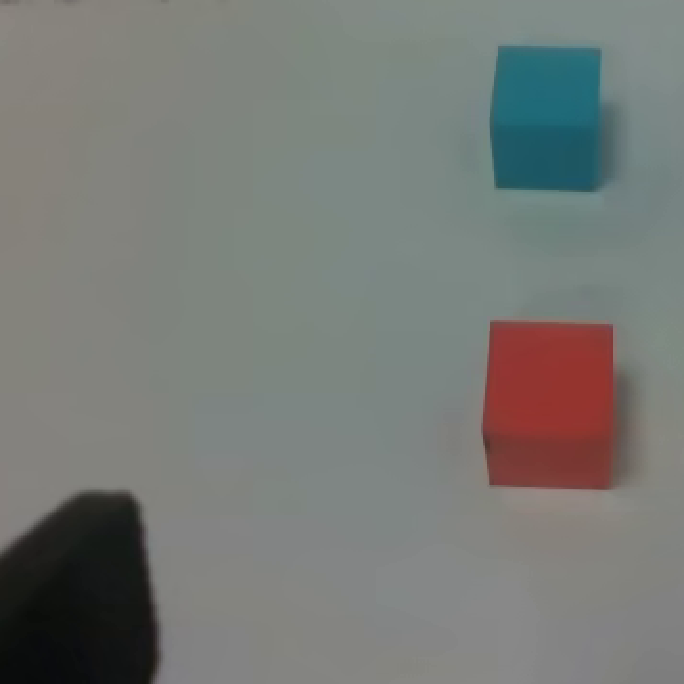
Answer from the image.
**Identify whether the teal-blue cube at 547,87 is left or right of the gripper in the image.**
Right.

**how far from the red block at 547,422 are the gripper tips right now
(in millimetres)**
235 mm.

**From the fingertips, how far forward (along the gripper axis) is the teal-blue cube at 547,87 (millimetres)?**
329 mm.

